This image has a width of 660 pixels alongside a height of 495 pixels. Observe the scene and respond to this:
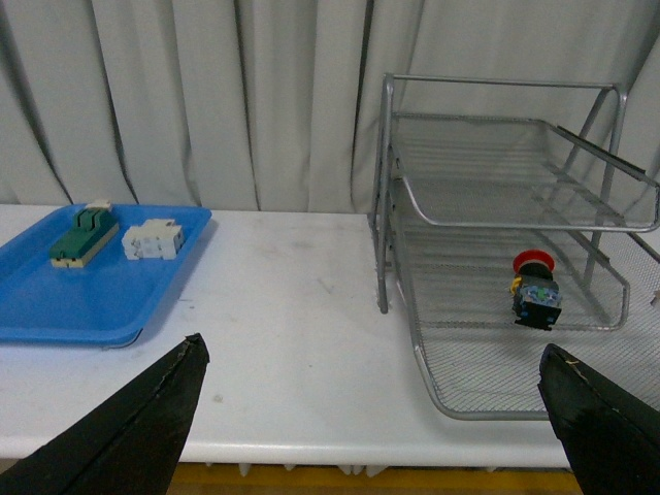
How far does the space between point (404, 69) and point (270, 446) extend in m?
0.526

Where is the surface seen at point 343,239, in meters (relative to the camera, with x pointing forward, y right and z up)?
(0.670, 0.023, 0.023)

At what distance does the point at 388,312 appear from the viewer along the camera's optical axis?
51.3 centimetres

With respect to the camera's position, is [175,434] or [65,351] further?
[65,351]

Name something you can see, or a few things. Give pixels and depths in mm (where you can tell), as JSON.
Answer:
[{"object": "green-and-cream block", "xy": [84, 237], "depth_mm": 600}, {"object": "rack", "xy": [495, 84]}, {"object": "button", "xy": [536, 294], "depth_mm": 365}, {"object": "flat blue tray", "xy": [94, 290], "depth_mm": 540}, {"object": "white block", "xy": [153, 240], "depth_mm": 582}]

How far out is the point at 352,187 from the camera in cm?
71.3

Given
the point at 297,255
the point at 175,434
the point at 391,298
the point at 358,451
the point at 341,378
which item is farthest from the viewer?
the point at 297,255

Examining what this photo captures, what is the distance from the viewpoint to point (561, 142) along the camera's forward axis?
2.140ft

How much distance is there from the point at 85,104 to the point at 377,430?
63.4 centimetres

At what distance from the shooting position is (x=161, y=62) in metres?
0.589

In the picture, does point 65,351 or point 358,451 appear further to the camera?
point 65,351

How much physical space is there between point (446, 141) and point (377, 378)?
41.3cm

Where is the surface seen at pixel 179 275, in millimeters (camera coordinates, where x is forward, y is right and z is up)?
(574, -209, -31)

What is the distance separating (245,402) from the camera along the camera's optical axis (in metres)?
0.393

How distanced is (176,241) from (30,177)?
320 mm

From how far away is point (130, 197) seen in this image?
2.382 feet

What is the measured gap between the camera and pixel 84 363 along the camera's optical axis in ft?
1.413

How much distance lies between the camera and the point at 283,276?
0.576 meters
